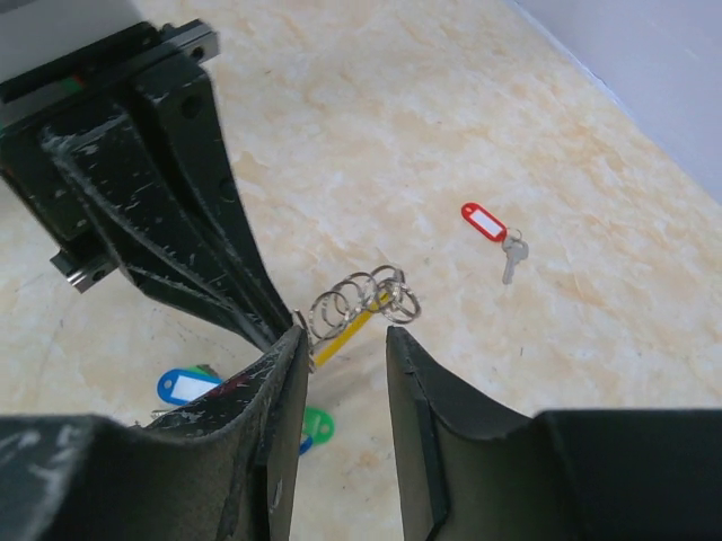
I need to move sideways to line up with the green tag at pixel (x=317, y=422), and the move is 2.5 centimetres left.
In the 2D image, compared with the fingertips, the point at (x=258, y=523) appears lower.
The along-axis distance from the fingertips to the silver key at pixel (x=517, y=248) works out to 19.6 centimetres.
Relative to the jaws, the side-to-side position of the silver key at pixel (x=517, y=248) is 14.7 centimetres right.
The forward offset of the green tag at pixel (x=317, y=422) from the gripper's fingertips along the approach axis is 3.4 centimetres.
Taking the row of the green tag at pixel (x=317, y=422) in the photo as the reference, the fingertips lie above it.
